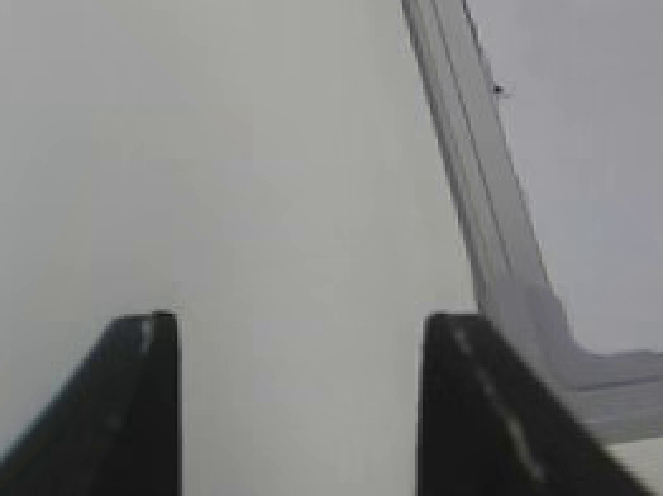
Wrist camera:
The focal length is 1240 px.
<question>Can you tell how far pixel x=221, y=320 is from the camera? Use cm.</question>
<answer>38.1 cm</answer>
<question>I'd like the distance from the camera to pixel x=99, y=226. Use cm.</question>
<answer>39.9 cm</answer>
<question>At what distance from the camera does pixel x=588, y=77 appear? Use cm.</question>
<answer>41.6 cm</answer>
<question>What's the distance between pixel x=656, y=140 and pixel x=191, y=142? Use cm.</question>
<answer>15.0 cm</answer>
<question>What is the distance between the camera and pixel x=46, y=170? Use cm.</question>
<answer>41.2 cm</answer>
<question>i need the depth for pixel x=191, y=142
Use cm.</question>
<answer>41.5 cm</answer>
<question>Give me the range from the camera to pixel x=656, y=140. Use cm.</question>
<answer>40.2 cm</answer>
